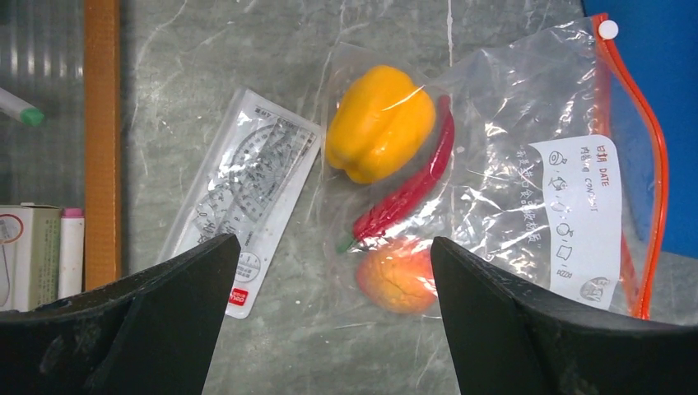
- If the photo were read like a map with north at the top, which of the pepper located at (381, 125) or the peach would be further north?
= the pepper
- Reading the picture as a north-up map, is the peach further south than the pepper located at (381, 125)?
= yes
